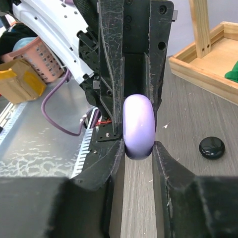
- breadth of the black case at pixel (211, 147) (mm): 48
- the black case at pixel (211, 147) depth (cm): 37.5
